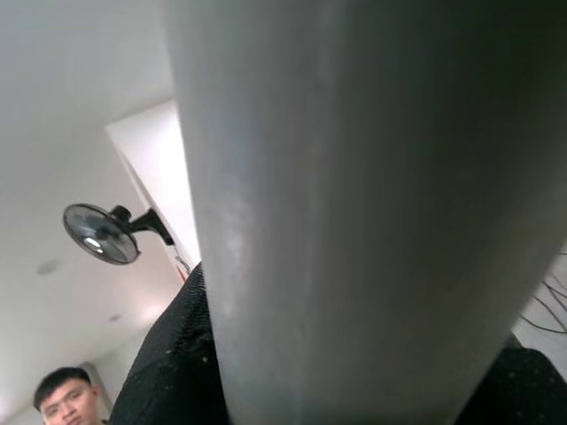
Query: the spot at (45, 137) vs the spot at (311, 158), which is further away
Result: spot at (45, 137)
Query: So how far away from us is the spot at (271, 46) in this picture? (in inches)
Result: 1.6
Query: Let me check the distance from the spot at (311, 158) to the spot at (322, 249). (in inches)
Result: 0.5
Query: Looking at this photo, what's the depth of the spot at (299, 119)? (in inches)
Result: 1.7
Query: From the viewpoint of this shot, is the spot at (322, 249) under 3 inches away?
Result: yes
